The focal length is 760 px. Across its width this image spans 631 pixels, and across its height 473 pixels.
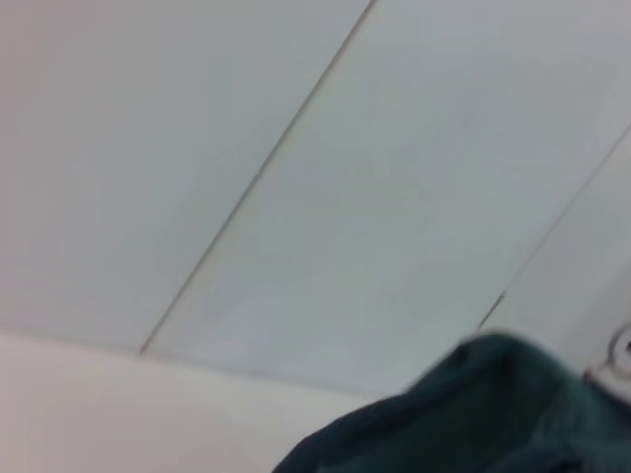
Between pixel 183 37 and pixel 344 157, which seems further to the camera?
pixel 344 157

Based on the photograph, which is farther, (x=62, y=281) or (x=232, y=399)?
(x=232, y=399)

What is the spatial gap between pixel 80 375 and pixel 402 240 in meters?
0.279

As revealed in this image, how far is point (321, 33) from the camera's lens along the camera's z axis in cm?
46.1

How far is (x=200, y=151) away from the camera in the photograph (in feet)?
1.497

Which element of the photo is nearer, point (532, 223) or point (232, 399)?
point (232, 399)

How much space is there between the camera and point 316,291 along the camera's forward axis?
0.596m

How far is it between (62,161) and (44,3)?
85 mm

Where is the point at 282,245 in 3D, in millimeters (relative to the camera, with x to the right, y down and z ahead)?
(-23, 6, 543)

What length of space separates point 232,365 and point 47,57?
0.288m

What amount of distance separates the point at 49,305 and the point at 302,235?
0.180m

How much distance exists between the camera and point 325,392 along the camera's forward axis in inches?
26.59

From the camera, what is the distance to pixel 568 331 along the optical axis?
0.931 meters

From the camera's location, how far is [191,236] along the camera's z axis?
1.603ft

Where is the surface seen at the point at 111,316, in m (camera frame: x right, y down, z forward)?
(-0.129, 0.051, 0.487)

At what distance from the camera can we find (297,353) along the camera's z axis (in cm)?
62.5

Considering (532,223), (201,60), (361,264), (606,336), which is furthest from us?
(606,336)

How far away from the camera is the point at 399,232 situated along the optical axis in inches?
24.26

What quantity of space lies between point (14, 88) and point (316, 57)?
17.8 cm

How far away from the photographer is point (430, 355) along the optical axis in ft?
2.495

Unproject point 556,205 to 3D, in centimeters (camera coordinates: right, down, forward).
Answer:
(23.4, -3.1, 74.2)

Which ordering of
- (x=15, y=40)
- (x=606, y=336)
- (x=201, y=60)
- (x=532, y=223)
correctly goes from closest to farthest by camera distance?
(x=15, y=40), (x=201, y=60), (x=532, y=223), (x=606, y=336)

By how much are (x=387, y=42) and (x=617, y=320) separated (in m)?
0.667
